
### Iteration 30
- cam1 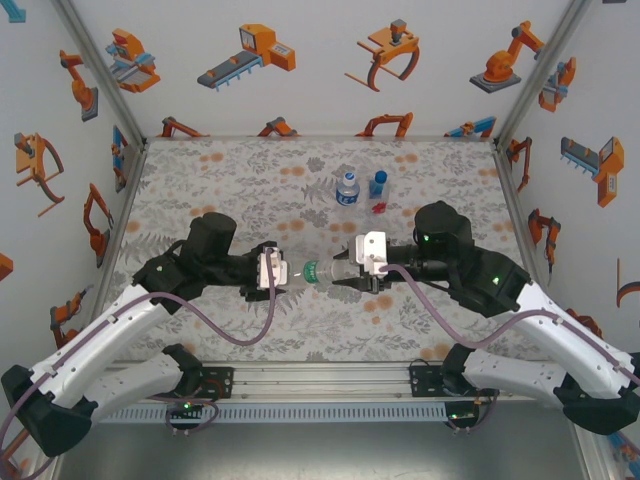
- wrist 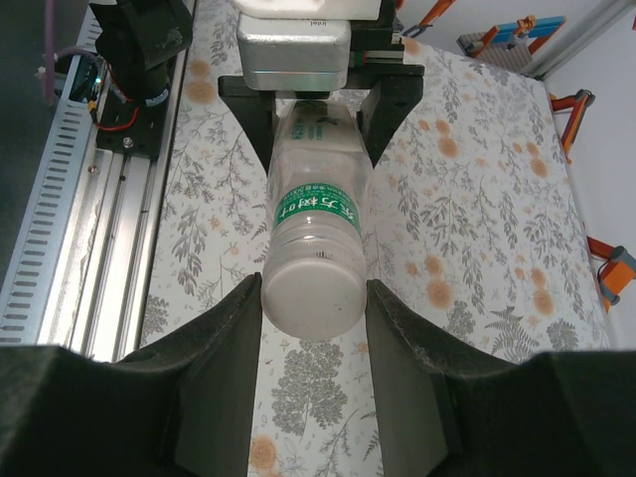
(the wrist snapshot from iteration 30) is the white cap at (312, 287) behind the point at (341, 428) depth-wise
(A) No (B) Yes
(A) No
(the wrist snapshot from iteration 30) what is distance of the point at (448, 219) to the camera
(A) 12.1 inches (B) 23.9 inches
(B) 23.9 inches

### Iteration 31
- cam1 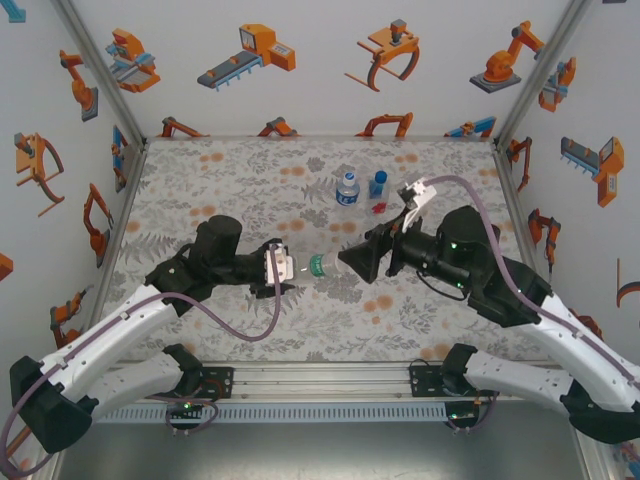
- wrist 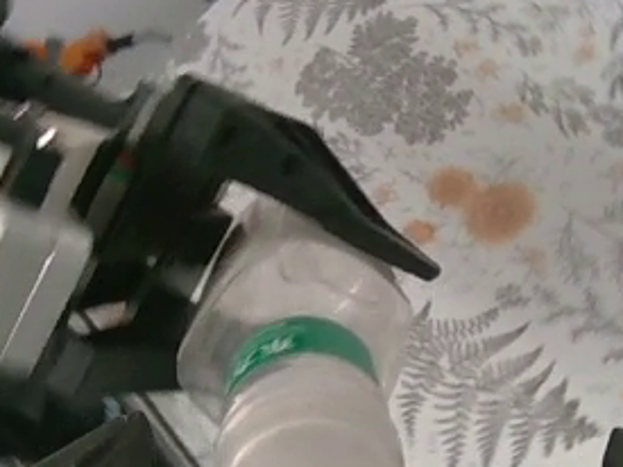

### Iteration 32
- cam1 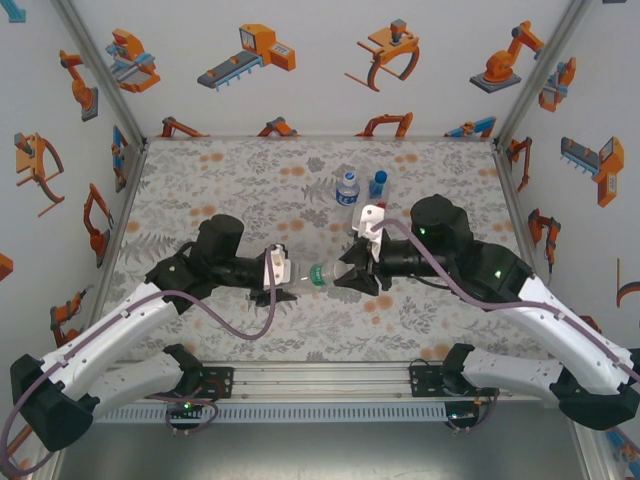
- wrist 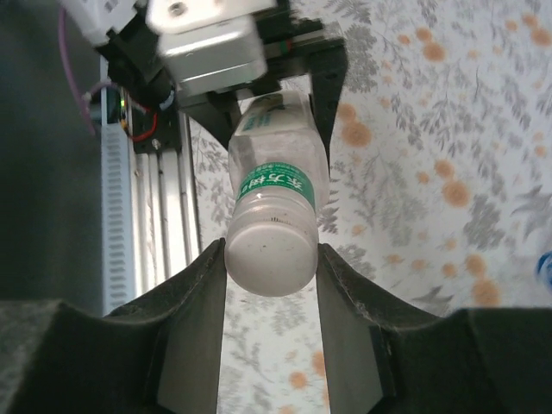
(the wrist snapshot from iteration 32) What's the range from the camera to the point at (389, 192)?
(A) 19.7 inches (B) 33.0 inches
(A) 19.7 inches
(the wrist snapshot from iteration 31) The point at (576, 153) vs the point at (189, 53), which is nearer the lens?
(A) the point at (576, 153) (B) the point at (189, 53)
(A) the point at (576, 153)
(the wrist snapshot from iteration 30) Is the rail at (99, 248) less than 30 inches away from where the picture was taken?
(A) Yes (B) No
(A) Yes
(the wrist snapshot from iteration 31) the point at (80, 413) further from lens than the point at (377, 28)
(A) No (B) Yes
(A) No
